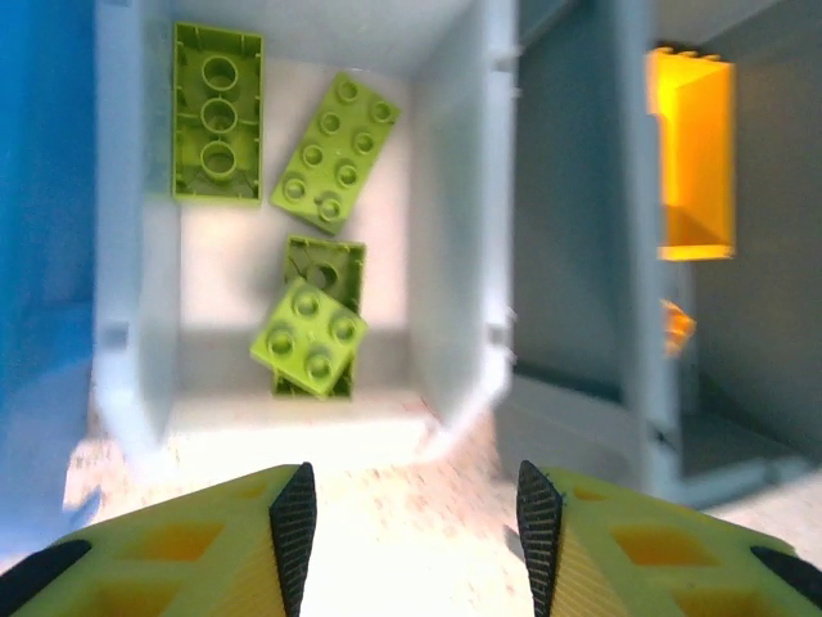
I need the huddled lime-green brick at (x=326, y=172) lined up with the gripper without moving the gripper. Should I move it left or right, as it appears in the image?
right

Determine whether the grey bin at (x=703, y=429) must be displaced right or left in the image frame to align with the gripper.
left

